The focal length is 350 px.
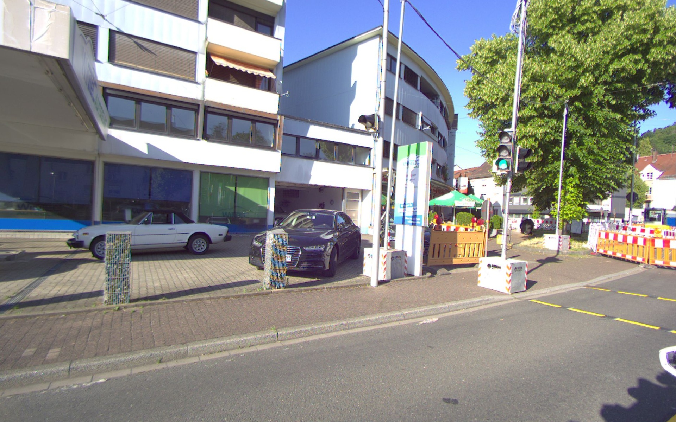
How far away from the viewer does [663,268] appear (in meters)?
11.3

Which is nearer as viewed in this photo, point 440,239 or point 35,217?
point 440,239

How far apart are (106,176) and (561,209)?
1998 centimetres

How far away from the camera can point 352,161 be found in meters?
20.6

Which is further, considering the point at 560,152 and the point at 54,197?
the point at 560,152

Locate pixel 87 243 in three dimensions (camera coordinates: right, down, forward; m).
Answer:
(-6.53, 0.73, 8.95)

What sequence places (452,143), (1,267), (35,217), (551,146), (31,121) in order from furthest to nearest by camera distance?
(452,143), (551,146), (35,217), (31,121), (1,267)

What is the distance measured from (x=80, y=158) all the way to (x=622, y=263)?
2050 cm

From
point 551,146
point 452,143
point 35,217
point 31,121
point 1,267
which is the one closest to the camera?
point 1,267

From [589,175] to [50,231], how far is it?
22.2 meters

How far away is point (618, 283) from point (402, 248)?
5.40 m

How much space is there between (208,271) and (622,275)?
10.8 metres

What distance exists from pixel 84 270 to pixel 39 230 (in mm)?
8143

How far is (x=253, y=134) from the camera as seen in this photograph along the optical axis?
20.2m

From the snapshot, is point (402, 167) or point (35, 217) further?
point (35, 217)

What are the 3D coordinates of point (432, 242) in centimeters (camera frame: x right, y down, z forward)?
(247, 74, 931)

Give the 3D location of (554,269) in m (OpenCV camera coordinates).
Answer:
(6.21, 1.58, 10.09)

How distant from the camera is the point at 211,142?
15.6 meters

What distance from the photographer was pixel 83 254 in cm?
922

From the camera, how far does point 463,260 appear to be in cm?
1000

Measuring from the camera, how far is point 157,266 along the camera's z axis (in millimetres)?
7791

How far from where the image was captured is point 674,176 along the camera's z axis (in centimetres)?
6800

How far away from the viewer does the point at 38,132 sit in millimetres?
12573
